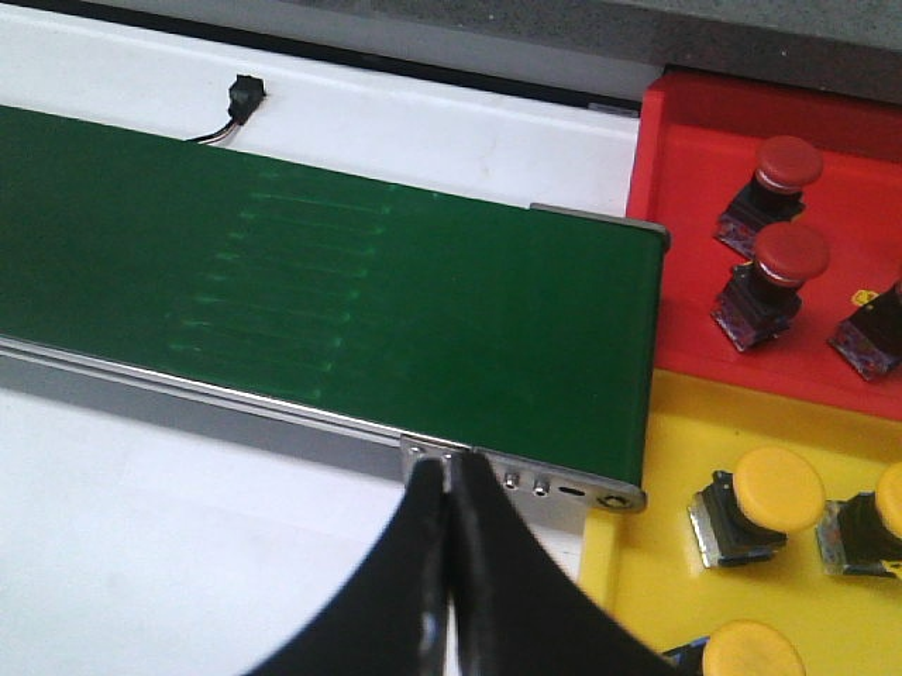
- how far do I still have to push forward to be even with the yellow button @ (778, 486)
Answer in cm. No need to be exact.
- That'd be 16 centimetres.
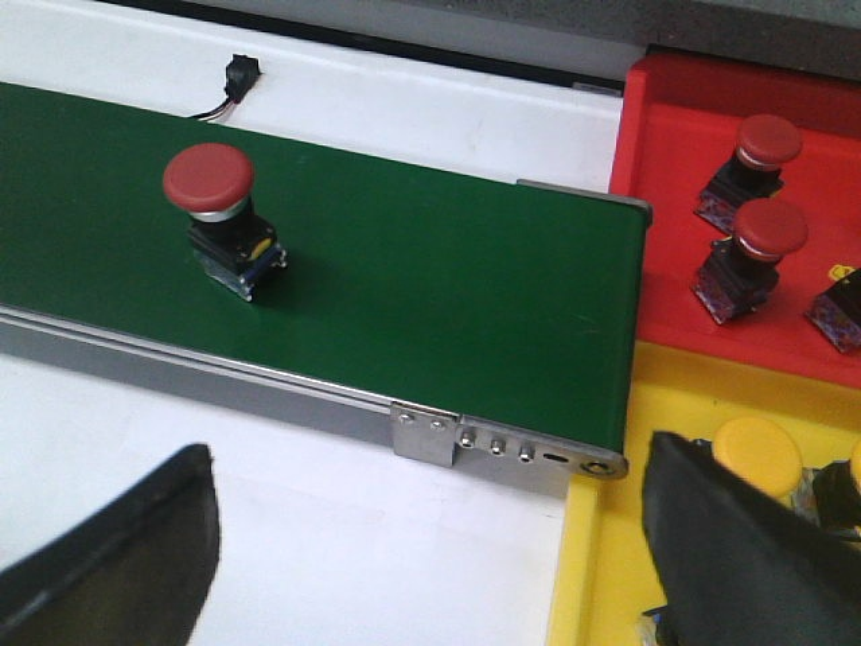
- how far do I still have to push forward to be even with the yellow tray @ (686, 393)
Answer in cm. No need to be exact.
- That'd be 25 centimetres.
